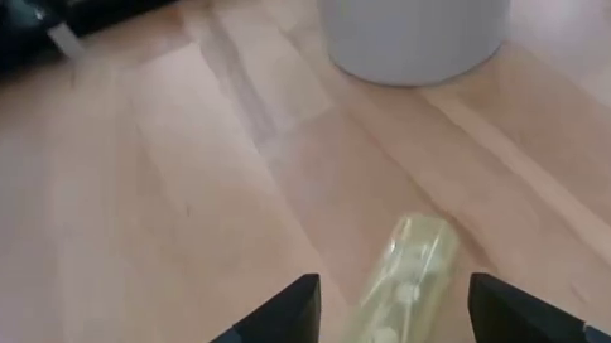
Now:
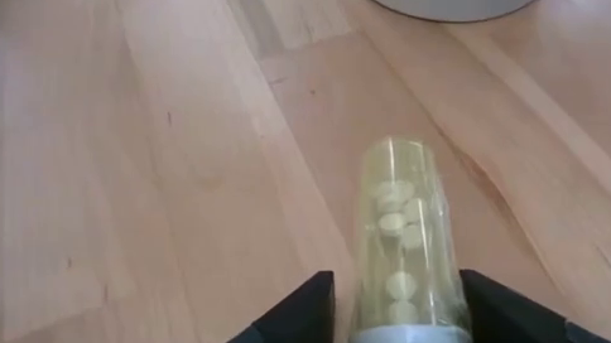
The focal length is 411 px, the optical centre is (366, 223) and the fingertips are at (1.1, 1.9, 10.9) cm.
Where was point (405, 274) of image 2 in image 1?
[391, 329]
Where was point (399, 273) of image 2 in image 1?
[386, 327]
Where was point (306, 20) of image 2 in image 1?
[293, 102]
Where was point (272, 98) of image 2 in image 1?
[272, 180]
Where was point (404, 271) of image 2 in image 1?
[390, 327]
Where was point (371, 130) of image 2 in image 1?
[362, 199]
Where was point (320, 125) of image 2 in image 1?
[316, 200]
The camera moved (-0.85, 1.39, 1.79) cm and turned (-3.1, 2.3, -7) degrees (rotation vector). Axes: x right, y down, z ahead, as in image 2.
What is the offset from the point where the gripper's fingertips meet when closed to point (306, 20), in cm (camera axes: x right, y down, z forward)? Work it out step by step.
Match in image 1: (293, 102)
Lens distortion: small
Corrected for the turn = (293, 102) rotated by (3.1, -2.3, 7) degrees = (292, 67)
Disparity in y = 67 - 20 = 47 px
Pixels from centre = 67 - 223 = -156 px
Depth = (focal length * move down - pixels from centre * move ahead) / disparity = (411 * 1.39 - (-156) * 1.79) / 47 = (571.29 - (-279.24)) / 47 = 850.53 / 47 = 18.1 cm
Right of the camera = (x - centre x) * depth / focal length = (306 - 366) * 18.1 / 411 = -2.6 cm
Down from the camera = (y - centre y) * depth / focal length = (20 - 223) * 18.1 / 411 = -8.9 cm
Offset = (right, down, depth) - fingertips = (-2.6, -8.9, 18.1) - (1.1, 1.9, 10.9) = (-3.7, -10.8, 7.2) cm
Would closing now pinch that exact spot? no
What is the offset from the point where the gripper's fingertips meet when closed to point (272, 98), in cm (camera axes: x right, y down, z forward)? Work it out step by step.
Match in image 1: (272, 180)
Lens distortion: small
Corrected for the turn = (272, 180) rotated by (3.1, -2.3, 7) degrees = (261, 144)
Disparity in y = 144 - 98 = 46 px
Pixels from centre = 144 - 223 = -79 px
Depth = (focal length * move down - pixels from centre * move ahead) / disparity = (411 * 1.39 - (-79) * 1.79) / 46 = (571.29 - (-141.41)) / 46 = 712.7 / 46 = 15.5 cm
Right of the camera = (x - centre x) * depth / focal length = (272 - 366) * 15.5 / 411 = -3.5 cm
Down from the camera = (y - centre y) * depth / focal length = (98 - 223) * 15.5 / 411 = -4.7 cm
Offset = (right, down, depth) - fingertips = (-3.5, -4.7, 15.5) - (1.1, 1.9, 10.9) = (-4.6, -6.6, 4.6) cm
Would closing now pinch that exact spot? no
